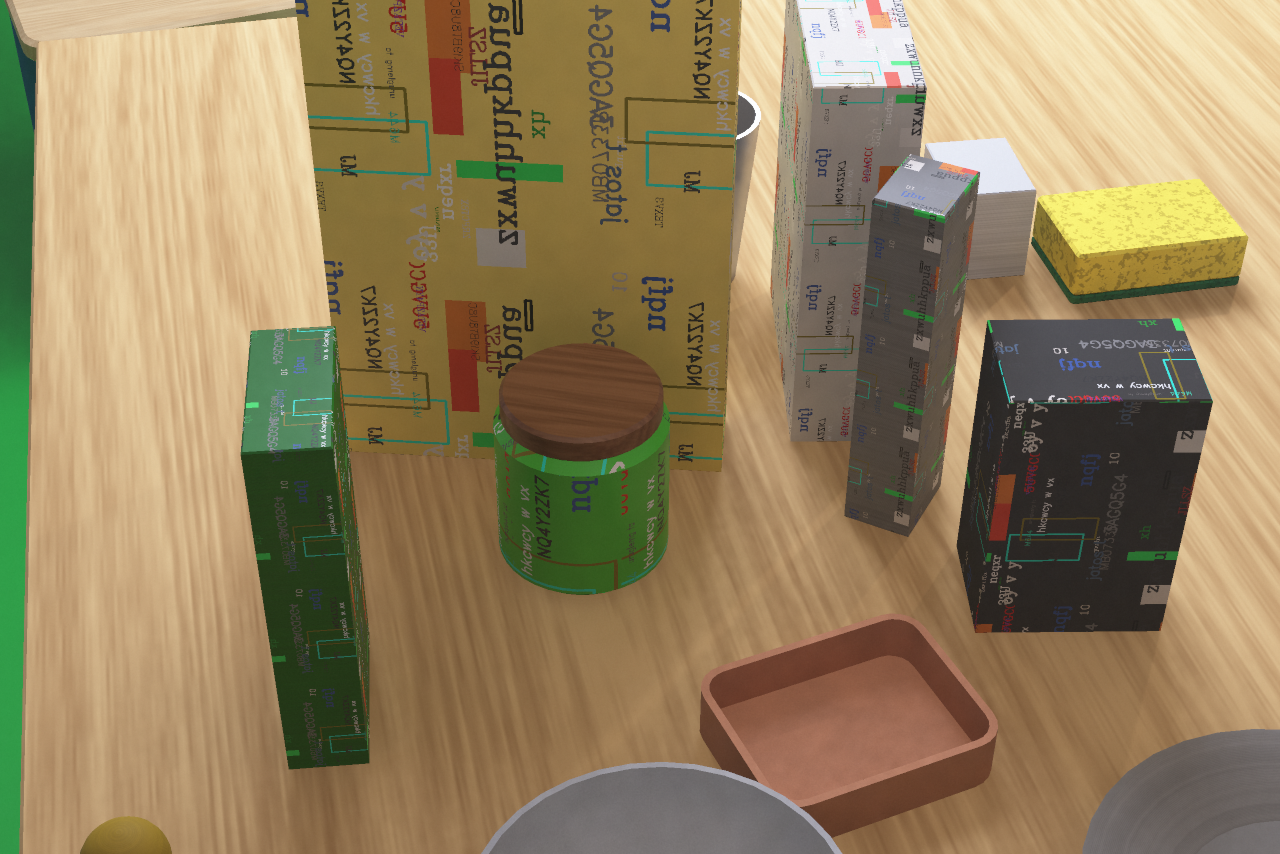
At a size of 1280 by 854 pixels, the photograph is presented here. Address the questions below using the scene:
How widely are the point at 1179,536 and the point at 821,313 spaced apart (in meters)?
0.227

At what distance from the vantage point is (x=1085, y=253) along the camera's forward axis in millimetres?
1220

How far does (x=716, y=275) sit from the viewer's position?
3.375 ft

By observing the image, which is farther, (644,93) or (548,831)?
(644,93)

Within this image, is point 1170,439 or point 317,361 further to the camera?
point 1170,439

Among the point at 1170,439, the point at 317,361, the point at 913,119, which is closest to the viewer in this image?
the point at 317,361

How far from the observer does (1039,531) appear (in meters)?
0.967

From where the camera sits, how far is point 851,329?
1.083m

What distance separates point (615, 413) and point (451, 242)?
132 mm

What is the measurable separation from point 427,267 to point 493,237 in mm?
41

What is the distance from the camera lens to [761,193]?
1.344 m

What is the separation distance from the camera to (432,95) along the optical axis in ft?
3.206

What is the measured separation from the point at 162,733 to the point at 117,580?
117mm

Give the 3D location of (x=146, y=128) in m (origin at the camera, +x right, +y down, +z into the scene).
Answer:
(-0.350, -0.211, 1.409)

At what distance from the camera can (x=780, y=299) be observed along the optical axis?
118.2 cm

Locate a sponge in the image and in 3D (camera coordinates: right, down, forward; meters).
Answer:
[1138,241], at (0.309, -0.115, 1.231)

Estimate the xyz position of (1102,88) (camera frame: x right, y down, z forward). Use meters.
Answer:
(0.340, -0.249, 1.462)

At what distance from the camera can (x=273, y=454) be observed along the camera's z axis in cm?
81.9
